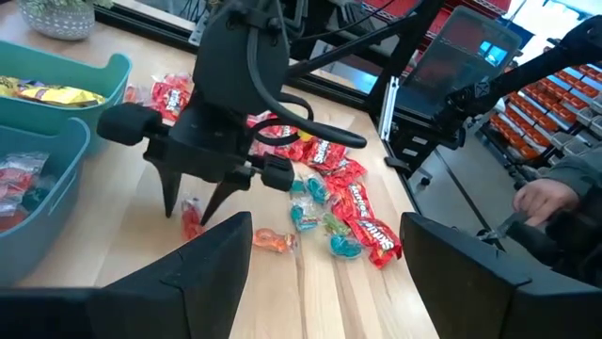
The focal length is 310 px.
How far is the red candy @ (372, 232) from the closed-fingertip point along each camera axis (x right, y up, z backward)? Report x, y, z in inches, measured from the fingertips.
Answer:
(3.3, -2.4, -11.9)
